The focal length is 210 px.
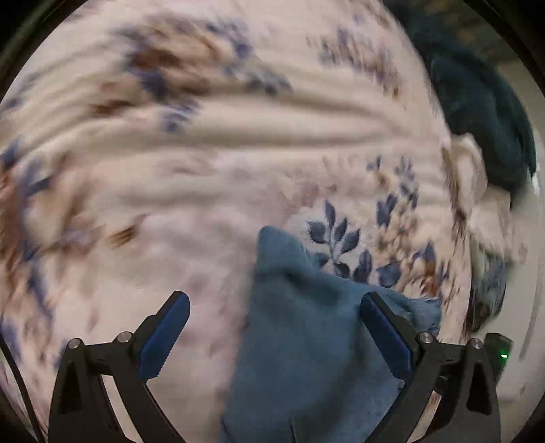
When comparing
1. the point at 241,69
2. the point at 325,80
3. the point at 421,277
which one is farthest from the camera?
the point at 421,277

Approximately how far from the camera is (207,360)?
138 millimetres

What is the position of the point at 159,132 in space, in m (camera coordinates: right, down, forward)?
(-0.087, -0.074, 0.130)

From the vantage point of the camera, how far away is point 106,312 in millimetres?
111

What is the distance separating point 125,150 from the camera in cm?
12.0

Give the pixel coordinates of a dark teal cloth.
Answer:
[483,112]

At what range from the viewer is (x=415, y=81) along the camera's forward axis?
25.6 cm

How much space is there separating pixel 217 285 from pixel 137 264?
0.062m

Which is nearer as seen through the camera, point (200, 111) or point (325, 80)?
point (200, 111)

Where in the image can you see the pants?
[300,340]

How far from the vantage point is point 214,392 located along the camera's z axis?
13.5cm

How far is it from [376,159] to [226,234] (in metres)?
0.196

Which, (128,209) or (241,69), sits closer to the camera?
(128,209)

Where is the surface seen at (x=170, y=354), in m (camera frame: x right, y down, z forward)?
(-0.080, 0.097, 0.127)

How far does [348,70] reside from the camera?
0.210 m

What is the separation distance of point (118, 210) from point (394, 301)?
242 millimetres

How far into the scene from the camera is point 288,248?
0.156 metres

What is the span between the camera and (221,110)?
5.87 inches

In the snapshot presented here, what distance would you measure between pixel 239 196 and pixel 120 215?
0.093m
